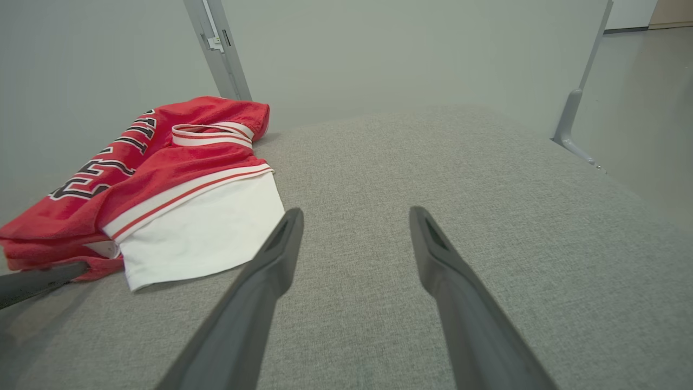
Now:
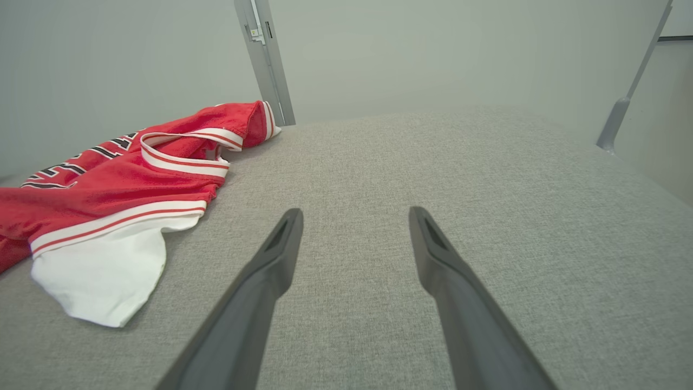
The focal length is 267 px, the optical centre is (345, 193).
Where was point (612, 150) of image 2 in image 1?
[568, 139]
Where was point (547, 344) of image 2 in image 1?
hidden
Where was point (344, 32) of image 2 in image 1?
[304, 37]
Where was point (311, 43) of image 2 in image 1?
[271, 49]
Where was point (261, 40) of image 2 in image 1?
[219, 48]
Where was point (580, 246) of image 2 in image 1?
[526, 237]
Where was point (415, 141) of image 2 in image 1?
[373, 144]
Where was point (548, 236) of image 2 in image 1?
[496, 230]
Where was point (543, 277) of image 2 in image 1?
[491, 271]
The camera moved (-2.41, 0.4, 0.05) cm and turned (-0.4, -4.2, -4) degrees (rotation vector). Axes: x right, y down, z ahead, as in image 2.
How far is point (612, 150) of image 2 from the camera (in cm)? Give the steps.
In image 1: (568, 139)
Lens distortion: too large to triangulate
Depth by eye ≈ 81.0 cm
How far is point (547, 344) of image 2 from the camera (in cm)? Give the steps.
In image 1: hidden, so can't triangulate
Depth by eye ≈ 15.4 cm
